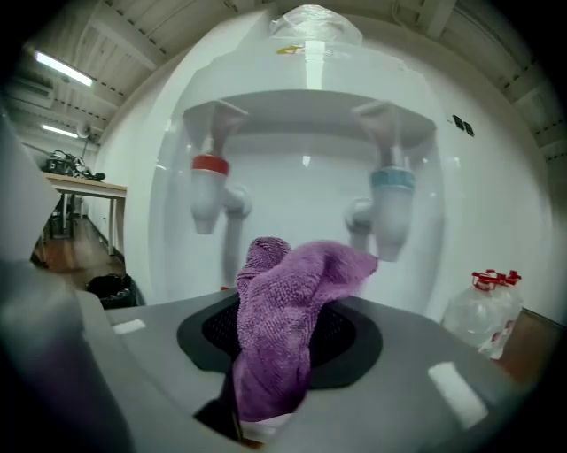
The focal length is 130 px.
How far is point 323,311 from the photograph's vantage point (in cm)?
7.0

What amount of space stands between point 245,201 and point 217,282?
3.15 inches

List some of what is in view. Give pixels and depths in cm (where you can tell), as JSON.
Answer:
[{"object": "bunched purple cloth", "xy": [283, 326], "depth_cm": 6.3}, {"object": "red tap", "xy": [208, 186], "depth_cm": 6.2}, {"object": "blue tap", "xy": [391, 198]}]

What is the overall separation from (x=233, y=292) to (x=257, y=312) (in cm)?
2.5

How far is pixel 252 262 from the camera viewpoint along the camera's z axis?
8.2 cm

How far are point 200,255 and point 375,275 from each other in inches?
6.00

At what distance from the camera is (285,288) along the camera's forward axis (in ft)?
0.219

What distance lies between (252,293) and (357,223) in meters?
0.086

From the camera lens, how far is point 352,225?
9.2cm

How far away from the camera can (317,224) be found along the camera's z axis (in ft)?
0.314

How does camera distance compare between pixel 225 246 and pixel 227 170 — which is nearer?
pixel 227 170

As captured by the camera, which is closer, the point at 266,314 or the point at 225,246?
the point at 266,314

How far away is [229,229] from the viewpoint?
0.360 feet

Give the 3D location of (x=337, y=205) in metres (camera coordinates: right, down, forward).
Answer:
(0.040, -0.013, 0.093)

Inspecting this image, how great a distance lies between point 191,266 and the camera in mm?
115

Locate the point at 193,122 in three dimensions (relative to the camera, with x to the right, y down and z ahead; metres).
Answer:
(-0.086, -0.100, 0.098)

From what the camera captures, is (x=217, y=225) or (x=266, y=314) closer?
(x=266, y=314)

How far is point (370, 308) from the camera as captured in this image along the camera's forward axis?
0.063m
